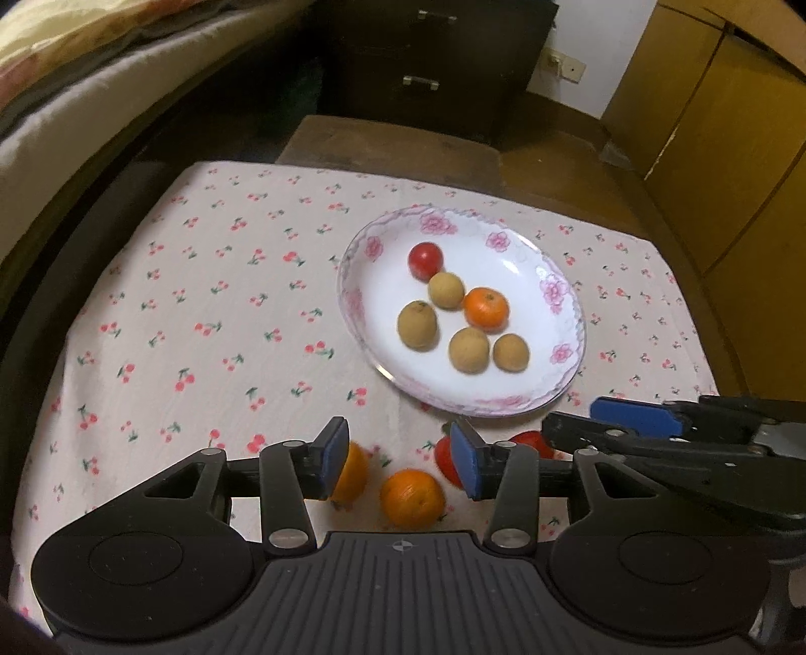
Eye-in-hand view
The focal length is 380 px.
Input: quick one: does the tan round fruit at pixel column 468, row 348 move right or left to get to the cherry-print cloth at pixel column 211, row 335?
Output: left
Input: Is the red tomato at pixel column 426, row 260 down or up from the orange at pixel column 412, row 499 as it appears in the image?
Output: up
Input: In comparison with the red tomato at pixel column 426, row 260, is the cherry-print cloth at pixel column 211, row 335 positioned left or right in the photo?
Output: left
Input: Relative to the tan round fruit at pixel column 468, row 348, where is the orange at pixel column 412, row 499 along the camera's left/right, up/down and forward/back axes? In millimetres, please.
Output: left by 37 mm, down by 78 mm, back by 55 mm
Input: Does the red tomato at pixel column 426, row 260 measure wider than 50 mm?
Output: no
Input: Is the tan round fruit at pixel column 468, row 348 narrow enough to fit in the gripper, which opens to 10 mm?
Output: no
Input: Is the red tomato at pixel column 426, row 260 farther from the camera or closer to it than the orange at pixel column 412, row 499?
Output: farther
Input: In this photo, which way must the cherry-print cloth at pixel column 211, row 335 travel vertically to reach the orange at pixel column 412, row 499: up or down?
Output: down
